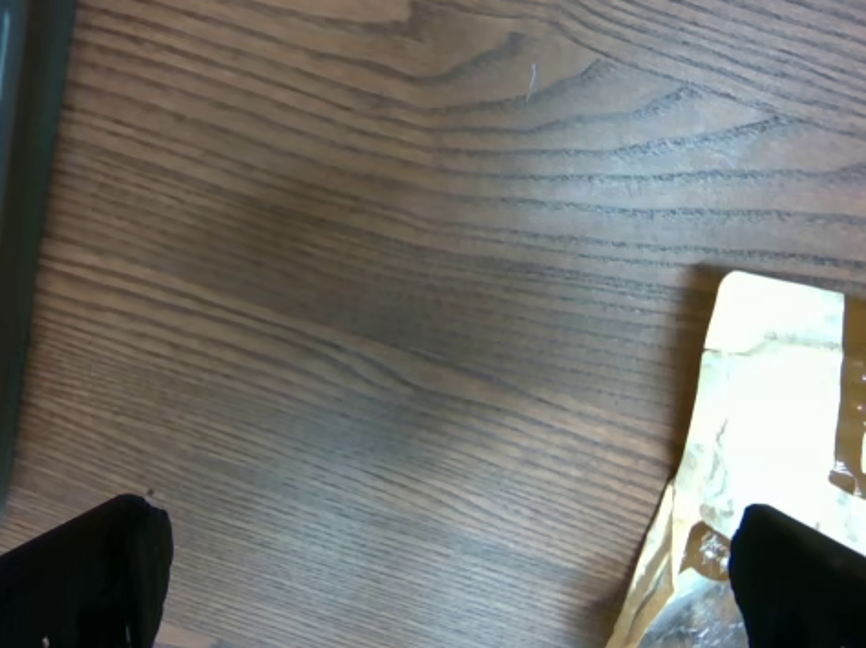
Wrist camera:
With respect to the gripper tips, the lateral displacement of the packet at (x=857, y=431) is 13 centimeters to the right.
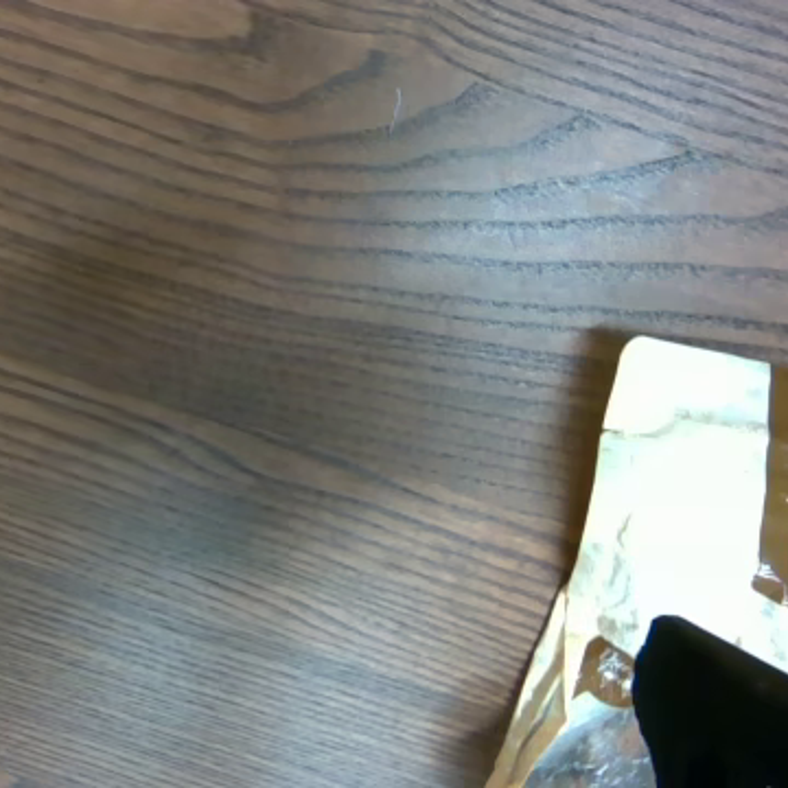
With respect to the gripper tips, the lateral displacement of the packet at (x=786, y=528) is 13 centimeters to the right.
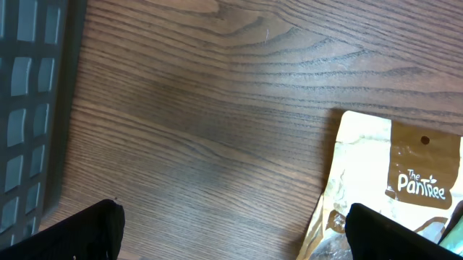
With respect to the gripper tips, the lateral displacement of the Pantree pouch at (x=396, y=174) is 13 centimeters to the right.
